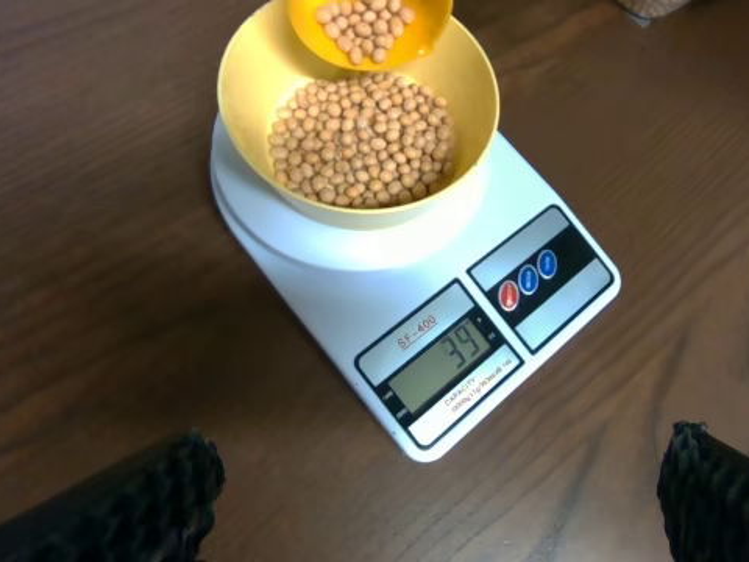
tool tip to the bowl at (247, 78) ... 8 inches
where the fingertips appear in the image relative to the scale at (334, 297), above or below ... below
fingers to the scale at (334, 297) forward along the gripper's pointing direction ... 6 inches
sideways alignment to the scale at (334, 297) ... left 2 inches
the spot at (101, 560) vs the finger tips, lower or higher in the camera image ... lower
